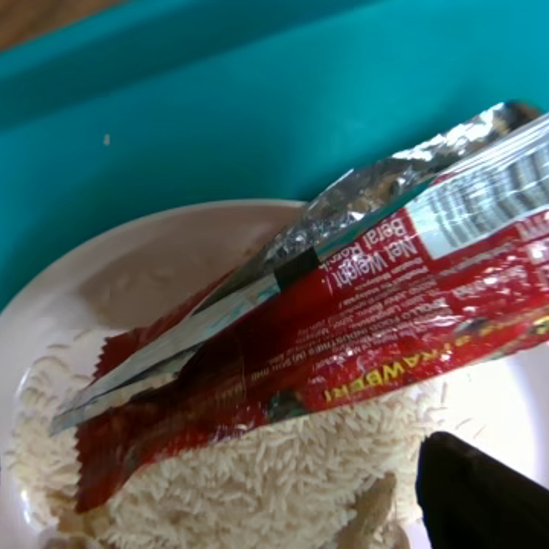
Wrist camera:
Aligning with the white plate at [188, 241]. Lateral correction? Vertical correction? Use inches. No need to be exact. Say it as you would aloud.
left zero inches, then up one inch
Check whether the end effector's approach axis comes within 1 inch of the red sauce packet at [537, 250]. Return a boolean.
false
Forward distance along the gripper's axis, fingertips to the white plate at [188, 241]? Use inches. No need to be exact. Say it as you would aloud.
two inches
Tell me how far into the scene the red sauce packet at [537, 250] sits, measured from the camera. Use inches. No need to be exact. Say it as you would aloud.
four inches
